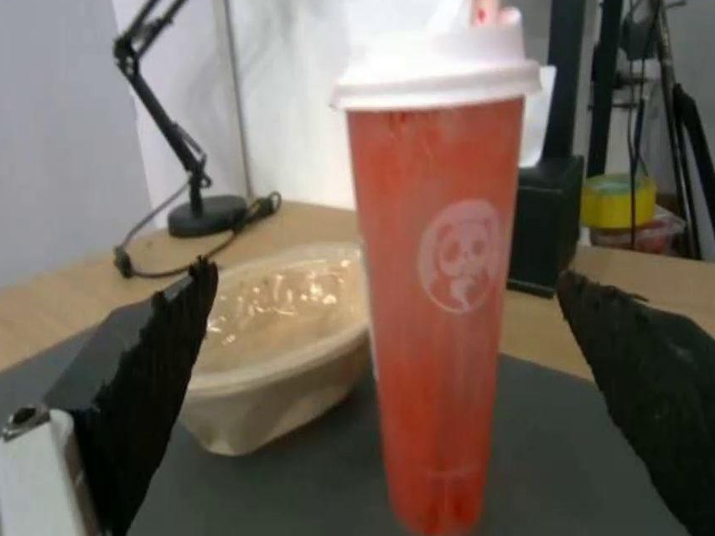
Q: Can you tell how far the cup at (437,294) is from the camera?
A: Around 164 mm.
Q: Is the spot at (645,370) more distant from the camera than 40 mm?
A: Yep.
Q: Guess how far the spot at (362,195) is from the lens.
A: Around 175 mm.
